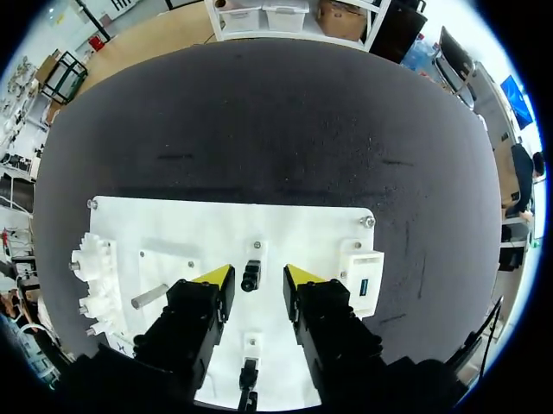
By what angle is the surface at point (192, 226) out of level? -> 1°
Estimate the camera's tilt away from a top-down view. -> 5°
